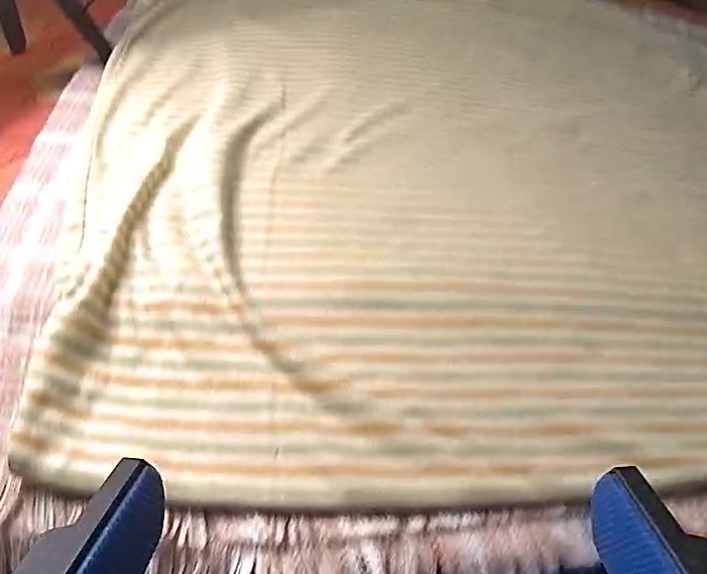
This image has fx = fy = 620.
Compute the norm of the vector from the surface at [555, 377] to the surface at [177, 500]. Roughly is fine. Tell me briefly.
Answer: Straight-line distance, the surface at [555, 377] to the surface at [177, 500]: 16cm.
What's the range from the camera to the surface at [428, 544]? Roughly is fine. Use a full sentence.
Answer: In this image, the depth of the surface at [428, 544] is roughly 21cm.
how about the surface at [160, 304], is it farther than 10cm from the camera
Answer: Yes
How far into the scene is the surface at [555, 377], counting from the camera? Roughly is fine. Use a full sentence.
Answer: The camera sees the surface at [555, 377] at a depth of 25cm.
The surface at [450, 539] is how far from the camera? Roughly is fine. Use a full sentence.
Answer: Measured from the camera, the surface at [450, 539] is 21cm away.
